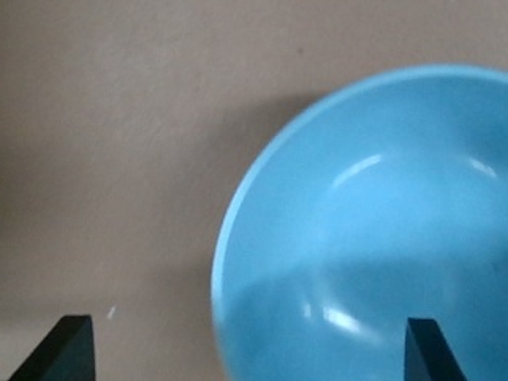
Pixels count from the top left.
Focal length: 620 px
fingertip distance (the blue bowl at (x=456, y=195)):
10 centimeters
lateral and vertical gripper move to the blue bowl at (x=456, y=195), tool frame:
right by 7 centimeters; up by 3 centimeters
